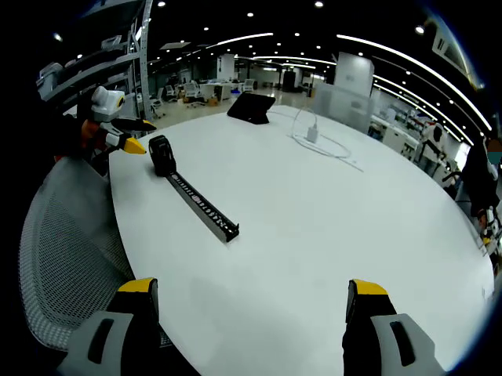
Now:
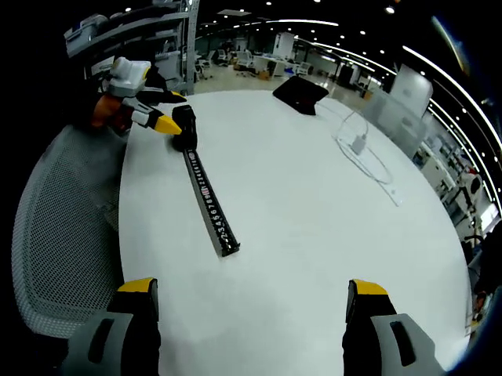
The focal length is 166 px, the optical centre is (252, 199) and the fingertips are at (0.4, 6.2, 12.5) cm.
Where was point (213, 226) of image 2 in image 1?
[212, 220]
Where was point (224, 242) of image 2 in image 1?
[225, 229]
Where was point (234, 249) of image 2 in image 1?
[235, 232]
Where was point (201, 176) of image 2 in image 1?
[189, 189]
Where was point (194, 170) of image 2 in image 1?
[180, 186]
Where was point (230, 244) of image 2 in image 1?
[230, 229]
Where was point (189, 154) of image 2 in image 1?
[172, 176]
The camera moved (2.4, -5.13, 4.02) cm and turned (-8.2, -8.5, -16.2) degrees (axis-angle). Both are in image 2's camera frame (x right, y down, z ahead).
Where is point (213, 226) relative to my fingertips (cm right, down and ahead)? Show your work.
Same point in image 1: (212, 220)
Lens distortion: small
With the camera's turn undone = (212, 220) rotated by (8.2, 8.5, 16.2) degrees = (236, 188)
Disparity in y = 188 - 226 = -38 px
Pixels from centre = 188 - 199 = -11 px
Depth = (focal length * move down - pixels from centre * move ahead) / disparity = (166 * (-5.13) - (-11) * 4.02) / (-38) = (-851.58 - (-44.22)) / (-38) = -807.36 / (-38) = 21.2 cm
Right of the camera ≈ -5.2 cm
Down from the camera ≈ 3.6 cm
From the fingertips = (right, down, depth) - fingertips = (-5.2, 3.6, 21.2) - (0.4, 6.2, 12.5) = (-5.6, -2.6, 8.7) cm
Between the fingers? no
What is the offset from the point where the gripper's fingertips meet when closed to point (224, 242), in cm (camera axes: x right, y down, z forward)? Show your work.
Same point in image 1: (225, 229)
Lens distortion: small
With the camera's turn undone = (225, 229) rotated by (8.2, 8.5, 16.2) degrees = (246, 200)
Disparity in y = 200 - 242 = -42 px
Pixels from centre = 200 - 199 = 1 px
Depth = (focal length * move down - pixels from centre * move ahead) / disparity = (166 * (-5.13) - 1 * 4.02) / (-42) = (-851.58 - 4.02) / (-42) = -855.6 / (-42) = 20.4 cm
Right of the camera ≈ -3.6 cm
Down from the camera ≈ 5.5 cm
From the fingertips = (right, down, depth) - fingertips = (-3.6, 5.5, 20.4) - (0.4, 6.2, 12.5) = (-4.0, -0.7, 7.9) cm
Between the fingers? no
